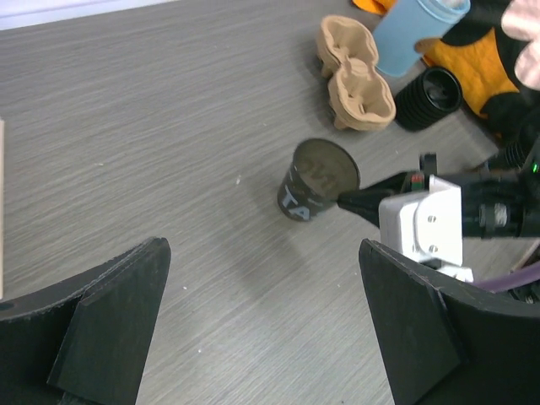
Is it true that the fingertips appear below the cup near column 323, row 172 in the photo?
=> Yes.
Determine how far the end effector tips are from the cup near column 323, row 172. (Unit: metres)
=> My estimate: 0.283 m.
